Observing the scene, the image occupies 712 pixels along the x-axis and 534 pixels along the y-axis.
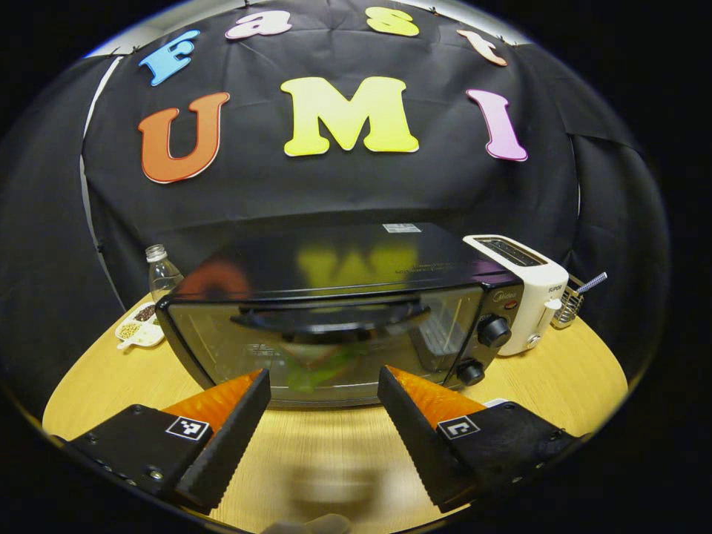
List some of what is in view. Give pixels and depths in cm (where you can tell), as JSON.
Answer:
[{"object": "wire holder", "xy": [571, 308]}, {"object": "white toaster", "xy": [537, 298]}, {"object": "snack dish", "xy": [137, 330], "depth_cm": 30.6}, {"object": "black electric oven", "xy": [330, 311], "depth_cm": 15.6}, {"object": "bottle", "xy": [159, 271], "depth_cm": 23.9}, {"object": "round wooden table", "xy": [567, 371]}]

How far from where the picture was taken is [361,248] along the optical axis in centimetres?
24.9

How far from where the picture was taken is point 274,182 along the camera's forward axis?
1.678 ft

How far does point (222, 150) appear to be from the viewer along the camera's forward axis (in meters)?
0.46

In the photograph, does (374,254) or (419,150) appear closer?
(374,254)

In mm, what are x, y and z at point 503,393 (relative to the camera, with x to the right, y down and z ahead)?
(213, 192, 234)

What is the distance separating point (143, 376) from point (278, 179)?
554 mm

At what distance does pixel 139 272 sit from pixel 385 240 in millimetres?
767

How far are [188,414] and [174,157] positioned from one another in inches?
27.14

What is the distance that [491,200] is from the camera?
595mm

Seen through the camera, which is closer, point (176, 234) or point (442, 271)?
point (442, 271)

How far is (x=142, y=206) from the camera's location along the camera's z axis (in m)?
0.45

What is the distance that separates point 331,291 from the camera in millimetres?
163

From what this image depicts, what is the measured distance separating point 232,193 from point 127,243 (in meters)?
0.43

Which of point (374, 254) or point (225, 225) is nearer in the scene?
point (374, 254)

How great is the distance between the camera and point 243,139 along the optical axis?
0.46 m

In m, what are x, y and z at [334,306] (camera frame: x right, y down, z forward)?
(-0.014, 0.030, 0.157)

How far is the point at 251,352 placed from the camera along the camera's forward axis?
174 mm
